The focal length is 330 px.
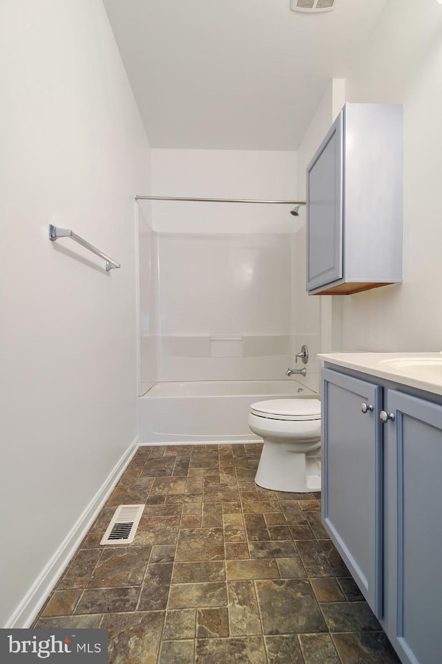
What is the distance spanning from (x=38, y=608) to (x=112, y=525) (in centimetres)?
47

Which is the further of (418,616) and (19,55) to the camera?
(19,55)

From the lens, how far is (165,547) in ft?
4.39

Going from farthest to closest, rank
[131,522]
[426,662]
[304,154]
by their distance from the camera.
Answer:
1. [304,154]
2. [131,522]
3. [426,662]

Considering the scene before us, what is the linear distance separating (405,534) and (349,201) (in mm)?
1327

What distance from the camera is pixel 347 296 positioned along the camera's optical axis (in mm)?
2117

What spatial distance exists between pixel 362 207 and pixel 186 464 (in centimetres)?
179

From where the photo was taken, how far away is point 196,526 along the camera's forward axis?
147cm

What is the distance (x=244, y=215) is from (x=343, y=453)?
2.78 meters

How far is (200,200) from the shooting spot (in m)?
2.63

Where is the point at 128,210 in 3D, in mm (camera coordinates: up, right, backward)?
(852, -644, -2340)

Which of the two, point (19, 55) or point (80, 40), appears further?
point (80, 40)

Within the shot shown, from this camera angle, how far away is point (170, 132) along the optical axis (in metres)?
2.89

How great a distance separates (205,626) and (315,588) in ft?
1.28

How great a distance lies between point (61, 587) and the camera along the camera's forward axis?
1.13 m

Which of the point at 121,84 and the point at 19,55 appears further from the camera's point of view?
the point at 121,84

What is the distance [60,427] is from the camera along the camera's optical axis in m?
1.22

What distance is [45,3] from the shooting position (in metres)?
1.12

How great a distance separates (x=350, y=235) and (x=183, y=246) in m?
2.07

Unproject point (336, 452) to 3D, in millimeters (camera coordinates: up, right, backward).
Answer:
(-404, 388, -1124)

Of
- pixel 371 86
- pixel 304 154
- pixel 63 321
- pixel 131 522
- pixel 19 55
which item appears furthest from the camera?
pixel 304 154

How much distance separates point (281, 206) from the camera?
334 cm

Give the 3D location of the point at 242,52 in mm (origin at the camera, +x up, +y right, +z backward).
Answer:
(1685, 127, -2020)
